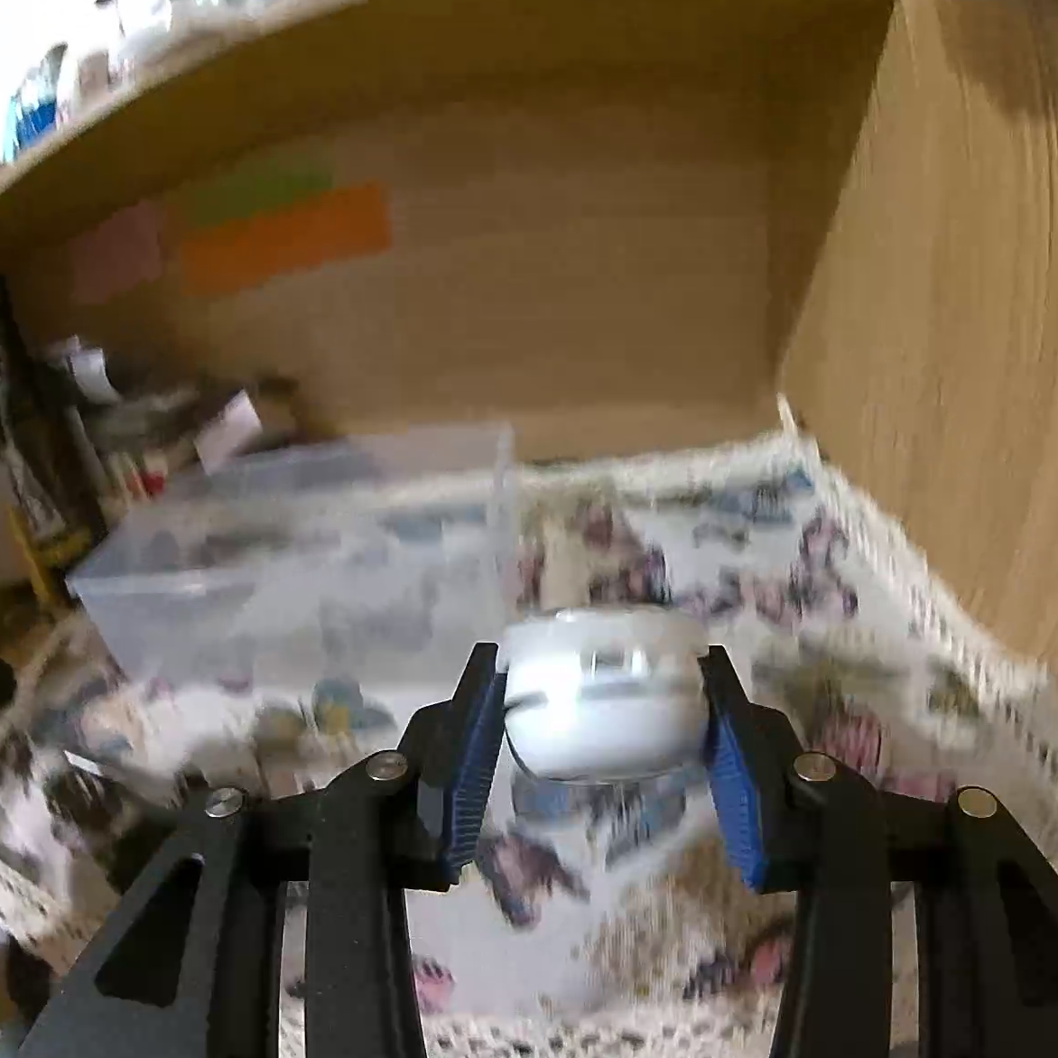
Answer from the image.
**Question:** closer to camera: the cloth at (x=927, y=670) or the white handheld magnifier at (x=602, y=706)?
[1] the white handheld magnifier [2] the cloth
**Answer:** 1

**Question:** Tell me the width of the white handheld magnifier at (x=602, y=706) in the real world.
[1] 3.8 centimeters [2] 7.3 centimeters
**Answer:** 1

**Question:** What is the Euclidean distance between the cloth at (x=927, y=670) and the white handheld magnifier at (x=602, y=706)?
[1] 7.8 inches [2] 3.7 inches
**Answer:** 1

